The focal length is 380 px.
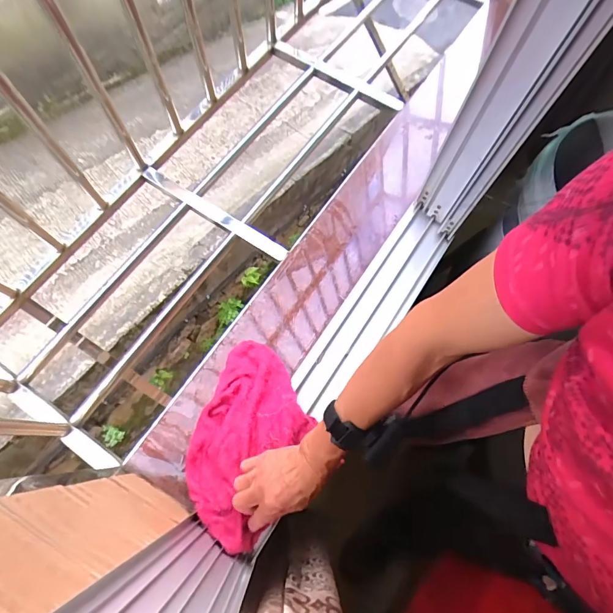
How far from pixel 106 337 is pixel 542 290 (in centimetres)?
286.8

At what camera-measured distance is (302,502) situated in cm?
47.0

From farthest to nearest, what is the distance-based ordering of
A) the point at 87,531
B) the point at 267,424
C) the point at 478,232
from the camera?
the point at 478,232 > the point at 267,424 > the point at 87,531

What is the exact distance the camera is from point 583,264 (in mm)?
207

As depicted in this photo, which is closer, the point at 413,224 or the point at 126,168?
the point at 413,224

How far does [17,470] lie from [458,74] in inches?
66.33

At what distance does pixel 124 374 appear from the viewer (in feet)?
2.690

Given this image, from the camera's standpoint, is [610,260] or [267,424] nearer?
[610,260]

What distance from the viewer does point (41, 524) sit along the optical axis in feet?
1.021

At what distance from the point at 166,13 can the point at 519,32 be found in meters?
0.619

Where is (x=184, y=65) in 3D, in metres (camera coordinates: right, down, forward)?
(-0.268, -0.529, 0.842)

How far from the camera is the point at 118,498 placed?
0.454 meters

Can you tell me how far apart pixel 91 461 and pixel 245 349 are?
293mm

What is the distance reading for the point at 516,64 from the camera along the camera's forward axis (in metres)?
0.438

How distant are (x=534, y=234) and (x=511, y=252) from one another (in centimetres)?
2.5

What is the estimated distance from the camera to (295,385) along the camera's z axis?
1.901 ft

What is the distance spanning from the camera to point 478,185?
56.7cm

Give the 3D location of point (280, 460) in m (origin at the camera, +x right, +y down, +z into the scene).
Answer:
(-0.033, 0.199, 0.493)

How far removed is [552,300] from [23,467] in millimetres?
1335

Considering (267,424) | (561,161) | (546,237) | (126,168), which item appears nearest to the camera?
(546,237)

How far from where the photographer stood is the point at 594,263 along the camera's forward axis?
20.0 cm

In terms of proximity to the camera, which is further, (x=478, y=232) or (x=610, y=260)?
(x=478, y=232)

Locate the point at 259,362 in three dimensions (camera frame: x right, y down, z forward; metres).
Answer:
(-0.076, 0.091, 0.621)
